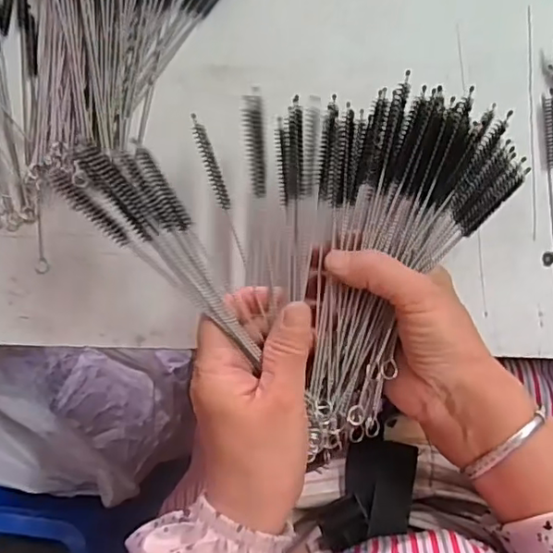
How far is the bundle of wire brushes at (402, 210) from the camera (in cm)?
32.3
